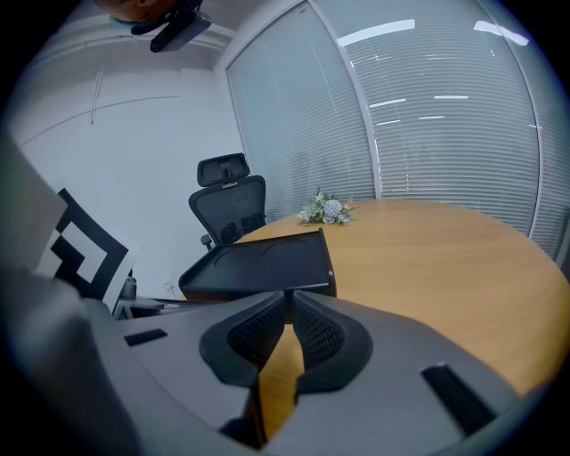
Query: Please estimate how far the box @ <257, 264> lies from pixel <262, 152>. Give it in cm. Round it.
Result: Estimated: 110 cm.
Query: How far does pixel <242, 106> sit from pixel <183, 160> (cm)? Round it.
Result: approx 72 cm
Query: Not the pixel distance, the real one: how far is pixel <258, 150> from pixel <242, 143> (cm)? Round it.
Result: approx 24 cm
